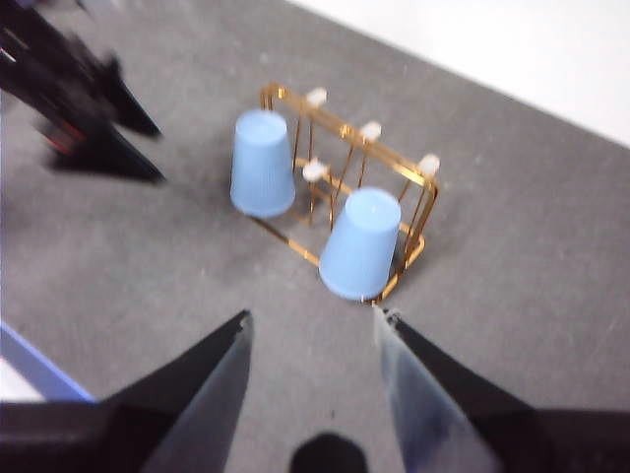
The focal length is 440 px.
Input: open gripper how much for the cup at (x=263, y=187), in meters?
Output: My estimate is 0.065 m.
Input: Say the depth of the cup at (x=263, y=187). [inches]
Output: It's about 19.9 in away.
